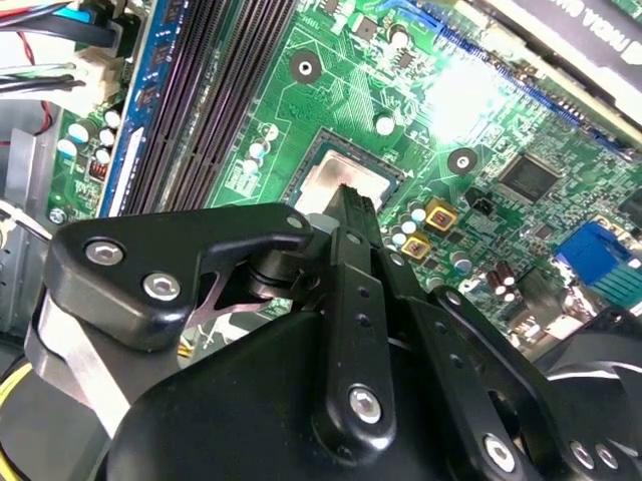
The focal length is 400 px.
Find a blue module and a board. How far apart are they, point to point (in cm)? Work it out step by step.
Blue module: pixel (600, 261), depth ≈ 16.7 cm
Board: pixel (448, 102), depth ≈ 15.5 cm
Difference in the image plane ≈ 9.3 cm
Depth difference = 16.7 - 15.5 = 1.2 cm
Distance = √(difference in the image plane² + depth difference²) = √(9.3² + 1.2²) = 9.4 cm
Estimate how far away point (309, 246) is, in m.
0.116
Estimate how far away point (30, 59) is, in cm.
14.7
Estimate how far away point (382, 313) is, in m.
0.089
